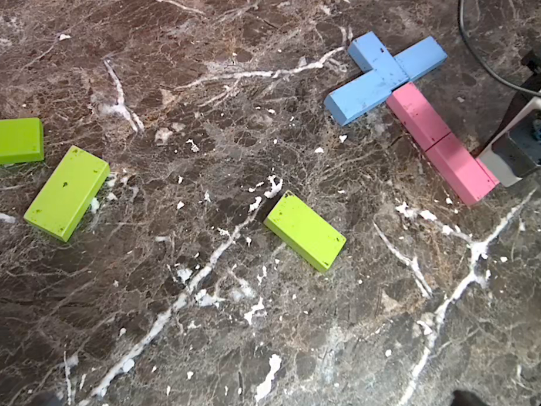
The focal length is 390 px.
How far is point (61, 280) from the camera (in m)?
0.276
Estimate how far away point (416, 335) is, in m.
0.314
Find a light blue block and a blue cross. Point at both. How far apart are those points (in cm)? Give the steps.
Light blue block: pixel (424, 56), depth: about 40.9 cm
Blue cross: pixel (389, 73), depth: about 38.9 cm
Gap across the image: about 4.9 cm
Depth gap = 40.9 - 38.9 = 2.0 cm
Distance = sqrt(gap across the image^2 + depth gap^2) = sqrt(4.9^2 + 2.0^2) = 5.3 cm
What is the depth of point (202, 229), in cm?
30.9
